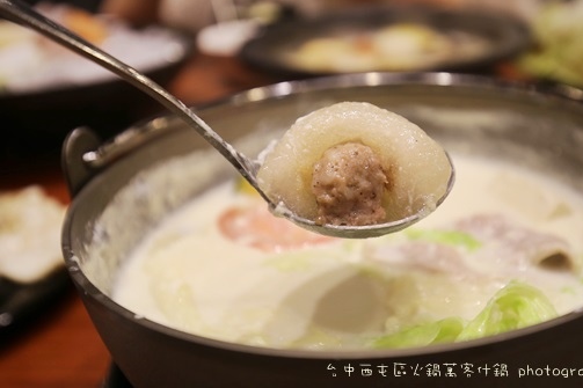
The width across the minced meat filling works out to 2 centimetres.
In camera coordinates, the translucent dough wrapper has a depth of 27 centimetres.
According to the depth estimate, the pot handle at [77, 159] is 29 centimetres from the camera.
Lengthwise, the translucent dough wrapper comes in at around 5 centimetres.
